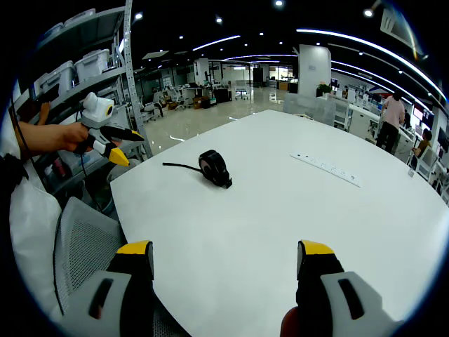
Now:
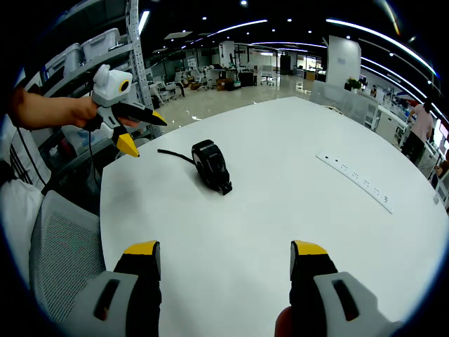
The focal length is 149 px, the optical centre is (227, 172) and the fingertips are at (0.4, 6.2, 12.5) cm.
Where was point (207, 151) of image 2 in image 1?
[213, 157]
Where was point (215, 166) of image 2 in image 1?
[220, 167]
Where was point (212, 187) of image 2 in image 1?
[218, 184]
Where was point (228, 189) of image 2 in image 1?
[229, 183]
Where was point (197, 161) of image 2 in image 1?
[205, 165]
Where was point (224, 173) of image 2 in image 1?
[225, 173]
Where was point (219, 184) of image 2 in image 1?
[223, 181]
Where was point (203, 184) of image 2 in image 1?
[210, 183]
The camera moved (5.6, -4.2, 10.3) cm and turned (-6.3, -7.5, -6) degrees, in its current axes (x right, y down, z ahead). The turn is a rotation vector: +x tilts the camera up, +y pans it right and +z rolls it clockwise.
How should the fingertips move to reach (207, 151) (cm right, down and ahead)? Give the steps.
In image 1: (213, 157)
Lens distortion: small
Without the rotation = (213, 157) rotated by (6.3, 7.5, 6) degrees = (235, 140)
Shift in x = 235 − 207 = 28 px
Pixels from centre = 235 − 227 = 8 px
Depth = (focal length × move right − pixels from centre × move ahead) ÷ shift = (149 × 5.6 − 8 × 10.3) ÷ 28 = (834.4 − 82.4) ÷ 28 = 752 ÷ 28 = 26.9 cm
Right of the camera = (x − centre x) × depth ÷ focal length = (207 − 227) × 26.9 ÷ 149 = -3.6 cm
Down from the camera = (y − centre y) × depth ÷ focal length = (151 − 172) × 26.9 ÷ 149 = -3.8 cm
From the fingertips = (right, down, depth) − fingertips = (-3.6, -3.8, 26.9) − (0.4, 6.2, 12.5) = (-4.0, -10.0, 14.4) cm
If I closed now, would that point be between the fingertips? no
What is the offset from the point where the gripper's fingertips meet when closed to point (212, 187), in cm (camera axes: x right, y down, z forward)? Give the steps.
In image 1: (218, 184)
Lens distortion: small
Without the rotation = (218, 184) rotated by (6.3, 7.5, 6) degrees = (237, 168)
Shift in x = 237 − 212 = 25 px
Pixels from centre = 237 − 227 = 10 px
Depth = (focal length × move right − pixels from centre × move ahead) ÷ shift = (149 × 5.6 − 10 × 10.3) ÷ 25 = (834.4 − 103) ÷ 25 = 731.4 ÷ 25 = 29.3 cm
Right of the camera = (x − centre x) × depth ÷ focal length = (212 − 227) × 29.3 ÷ 149 = -2.9 cm
Down from the camera = (y − centre y) × depth ÷ focal length = (187 − 172) × 29.3 ÷ 149 = 2.9 cm
From the fingertips = (right, down, depth) − fingertips = (-2.9, 2.9, 29.3) − (0.4, 6.2, 12.5) = (-3.3, -3.3, 16.8) cm
If I closed now, would that point be between the fingertips? no
